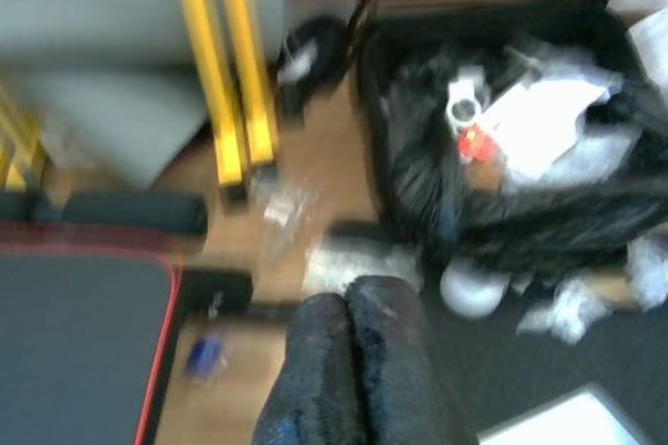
Hey, how wide's the white ball? Tell me briefly. Looks like 108 mm.
how far away is the white ball at [473, 293] from the black rubbish bag at [553, 232]
Tell me briefly. ~164 mm
How far into the scene is the black rubbish bag at [553, 232], counting from the camera? Answer in a sentence. That's 857 mm.
